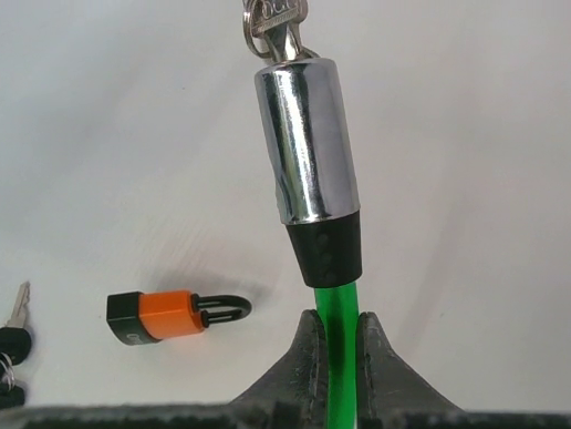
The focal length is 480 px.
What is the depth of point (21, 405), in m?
0.270
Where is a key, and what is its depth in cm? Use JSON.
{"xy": [1, 398], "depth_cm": 26.8}
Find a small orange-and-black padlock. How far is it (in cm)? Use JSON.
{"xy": [151, 318], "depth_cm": 24.8}
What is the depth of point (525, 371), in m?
0.272
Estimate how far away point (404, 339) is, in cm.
28.2
